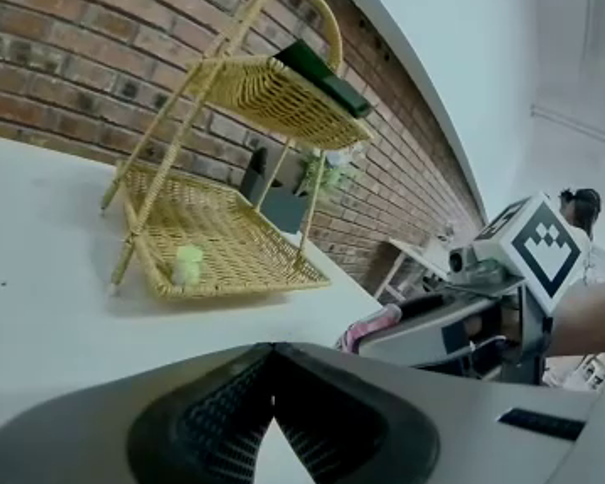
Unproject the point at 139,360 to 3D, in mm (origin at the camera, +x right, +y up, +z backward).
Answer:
(-115, -88, -154)

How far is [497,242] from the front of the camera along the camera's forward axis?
164 millimetres

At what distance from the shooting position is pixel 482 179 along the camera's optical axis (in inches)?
76.91

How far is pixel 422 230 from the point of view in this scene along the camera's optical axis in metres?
1.942

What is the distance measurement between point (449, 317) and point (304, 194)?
1.577 ft

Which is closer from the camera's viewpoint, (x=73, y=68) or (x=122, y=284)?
(x=122, y=284)

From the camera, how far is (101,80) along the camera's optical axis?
1.233ft

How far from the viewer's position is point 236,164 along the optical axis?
701 millimetres

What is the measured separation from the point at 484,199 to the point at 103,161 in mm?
2989

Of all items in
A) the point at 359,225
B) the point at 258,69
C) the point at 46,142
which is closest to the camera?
the point at 258,69

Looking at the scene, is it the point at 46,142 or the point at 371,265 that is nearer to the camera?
the point at 46,142

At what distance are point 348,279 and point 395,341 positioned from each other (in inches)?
13.75

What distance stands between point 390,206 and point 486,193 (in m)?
1.584

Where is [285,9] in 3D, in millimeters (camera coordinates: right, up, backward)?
(-27, 620, -525)

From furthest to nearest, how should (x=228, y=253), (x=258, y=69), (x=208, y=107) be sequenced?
(x=208, y=107), (x=228, y=253), (x=258, y=69)

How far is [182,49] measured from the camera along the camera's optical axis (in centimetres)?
44.7

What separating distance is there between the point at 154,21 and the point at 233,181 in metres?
0.469

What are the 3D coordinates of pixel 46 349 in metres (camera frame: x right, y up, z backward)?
(-0.162, -0.076, -0.112)

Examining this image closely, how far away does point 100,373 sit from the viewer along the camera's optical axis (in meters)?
0.127

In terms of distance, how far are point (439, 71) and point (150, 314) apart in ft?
3.932

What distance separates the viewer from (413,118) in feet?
3.722

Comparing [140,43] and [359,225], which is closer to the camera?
[140,43]

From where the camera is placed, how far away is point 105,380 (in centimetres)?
12.6
